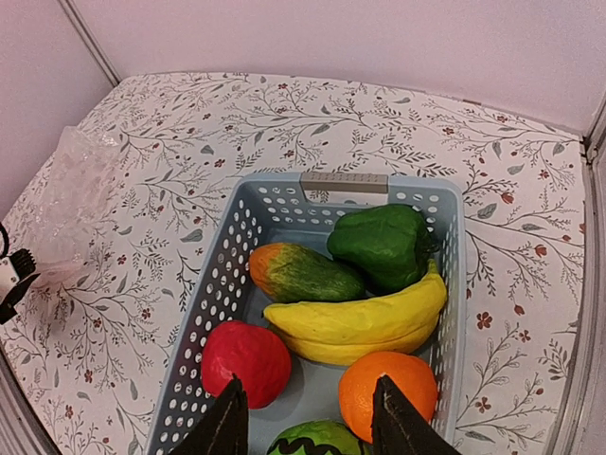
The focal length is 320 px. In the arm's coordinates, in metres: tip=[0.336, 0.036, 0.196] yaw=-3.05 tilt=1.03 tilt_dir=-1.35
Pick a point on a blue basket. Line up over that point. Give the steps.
Blue basket: at (210, 295)
Where the gripper would land: (347, 400)
Error right in the picture ≈ -0.111 m
Error up in the picture ≈ 0.089 m
Picture right, in the arm's axes = (cos(yaw), sin(yaw)) = (cos(-3.05), sin(-3.05)) = (-0.996, -0.091)
Picture up, in the arm's axes = (-sin(yaw), cos(yaw)) = (0.091, -0.996)
Move = error right × picture right + error up × picture up = -0.111 × (-0.996, -0.091) + 0.089 × (0.091, -0.996) = (0.119, -0.079) m
New position = tip + move = (0.336, 0.036) + (0.119, -0.079) = (0.455, -0.043) m
Length of the move = √(0.119² + (-0.079)²) = 0.143 m
Lined up before the move (within 0.02 m)? 0.143 ≥ 0.02, so no
